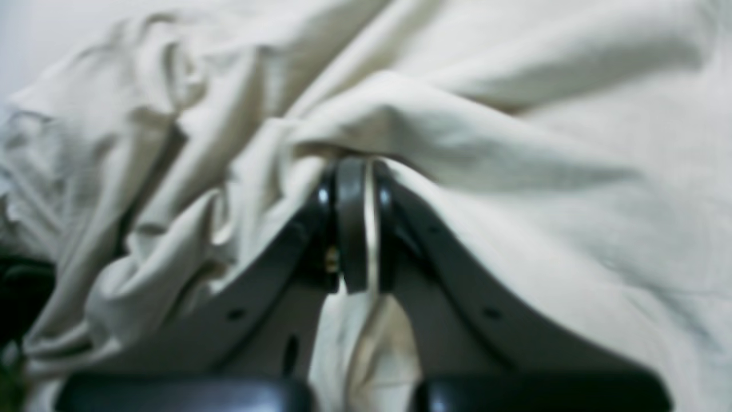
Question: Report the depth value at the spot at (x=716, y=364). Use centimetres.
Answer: 14.6

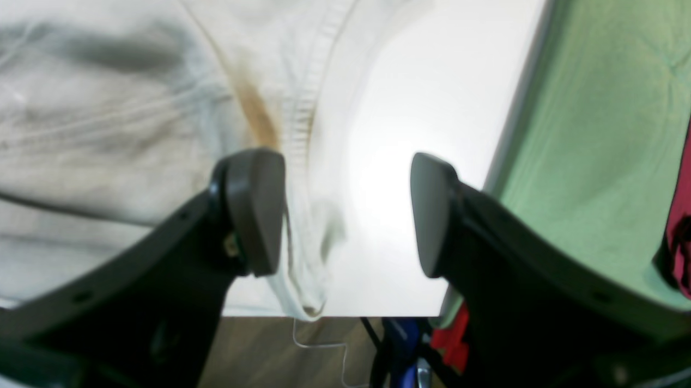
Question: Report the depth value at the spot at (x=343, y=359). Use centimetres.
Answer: 120.3

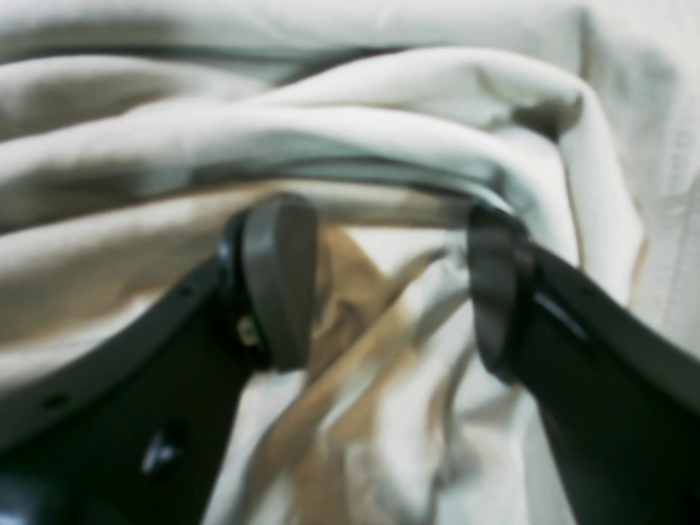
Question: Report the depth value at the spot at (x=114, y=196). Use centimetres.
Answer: 12.1

